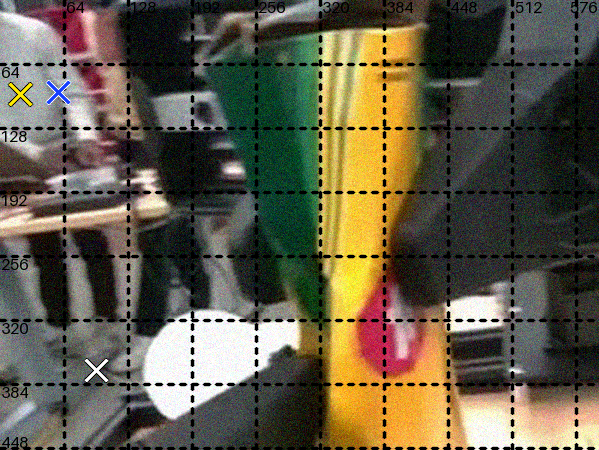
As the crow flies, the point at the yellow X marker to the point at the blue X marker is 0.13 m.
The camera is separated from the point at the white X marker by 2.93 m.
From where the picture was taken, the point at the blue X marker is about 2.88 m away.
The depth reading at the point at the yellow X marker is 2.85 m.
